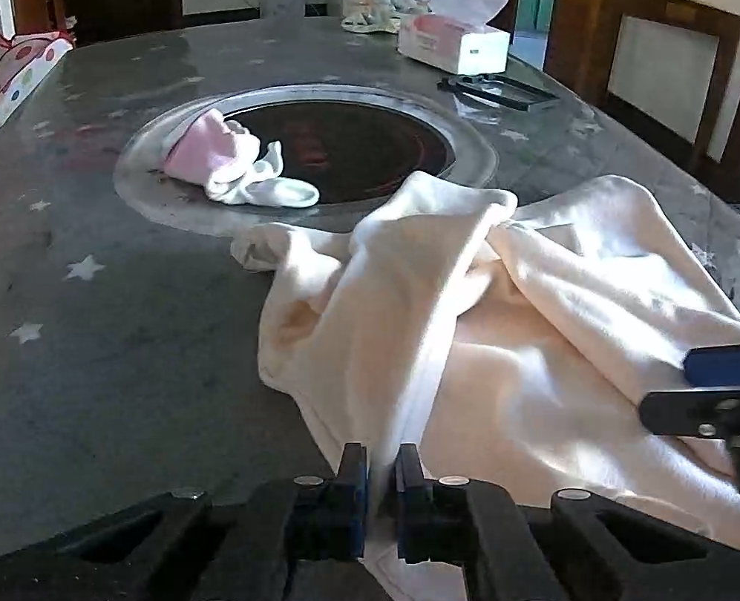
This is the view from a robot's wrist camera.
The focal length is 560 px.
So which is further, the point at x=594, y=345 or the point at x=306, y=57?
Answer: point at x=306, y=57
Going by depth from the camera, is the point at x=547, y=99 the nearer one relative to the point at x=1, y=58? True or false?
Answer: true
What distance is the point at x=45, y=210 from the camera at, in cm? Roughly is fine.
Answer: 36
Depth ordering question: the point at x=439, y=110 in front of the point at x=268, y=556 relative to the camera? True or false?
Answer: false
